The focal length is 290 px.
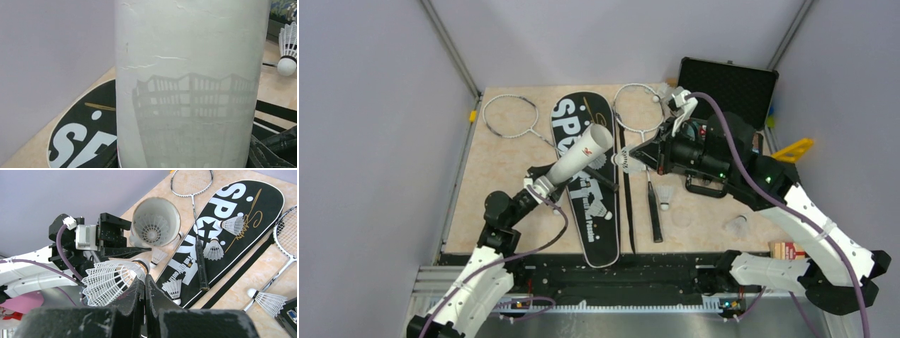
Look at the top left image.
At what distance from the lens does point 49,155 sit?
530 mm

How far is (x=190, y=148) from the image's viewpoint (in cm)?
8.6

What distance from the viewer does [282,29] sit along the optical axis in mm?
431

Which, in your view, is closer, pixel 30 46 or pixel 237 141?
pixel 237 141

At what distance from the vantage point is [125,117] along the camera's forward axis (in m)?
0.10

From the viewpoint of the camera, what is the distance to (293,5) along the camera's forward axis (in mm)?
437

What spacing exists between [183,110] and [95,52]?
62.2 centimetres

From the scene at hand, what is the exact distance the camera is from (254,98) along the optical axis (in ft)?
0.30

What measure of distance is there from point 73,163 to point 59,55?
255 millimetres

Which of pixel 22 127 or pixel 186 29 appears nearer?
pixel 186 29

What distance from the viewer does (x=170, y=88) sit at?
8.4 centimetres

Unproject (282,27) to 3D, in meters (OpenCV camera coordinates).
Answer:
(0.219, -0.093, 0.446)

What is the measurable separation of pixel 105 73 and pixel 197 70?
2.097 ft

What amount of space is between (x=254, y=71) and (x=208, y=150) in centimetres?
2.9

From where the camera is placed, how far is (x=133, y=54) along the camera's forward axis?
0.291ft

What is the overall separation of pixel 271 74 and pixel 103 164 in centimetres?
41.2

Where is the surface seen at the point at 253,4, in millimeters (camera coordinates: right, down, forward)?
(31, -24, 82)

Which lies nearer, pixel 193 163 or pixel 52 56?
pixel 193 163

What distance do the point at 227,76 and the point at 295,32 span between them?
38.3 centimetres

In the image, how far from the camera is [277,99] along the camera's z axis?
0.40 metres

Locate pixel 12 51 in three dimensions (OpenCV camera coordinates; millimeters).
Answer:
(-260, -62, 593)
